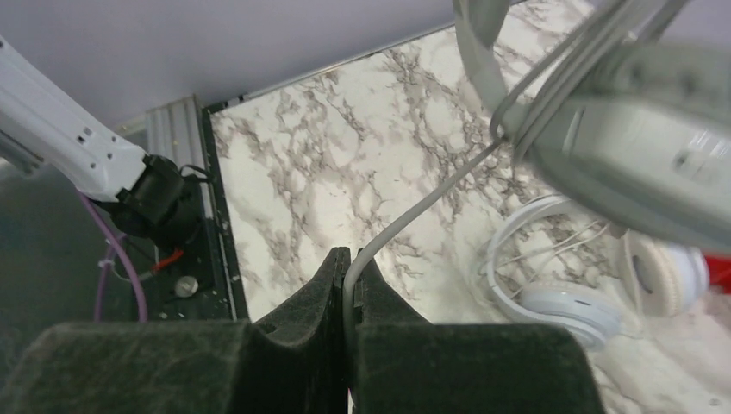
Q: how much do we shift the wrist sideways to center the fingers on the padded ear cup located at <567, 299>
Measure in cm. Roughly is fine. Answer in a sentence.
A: The off-center distance of the padded ear cup located at <567, 299> from the gripper centerline is 19 cm to the right.
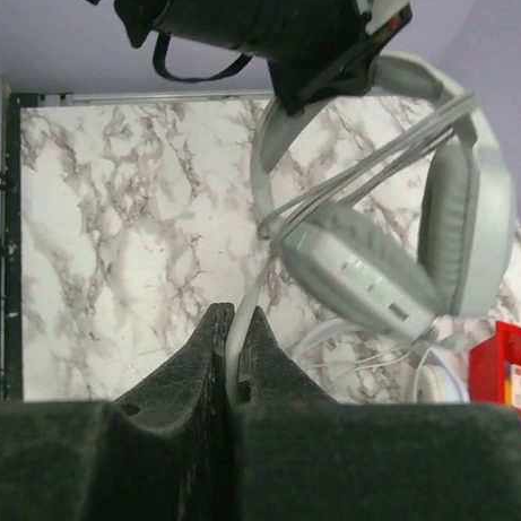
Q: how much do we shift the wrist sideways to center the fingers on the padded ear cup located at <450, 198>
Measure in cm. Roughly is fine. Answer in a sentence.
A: The off-center distance of the padded ear cup located at <450, 198> from the gripper centerline is 13 cm to the right.
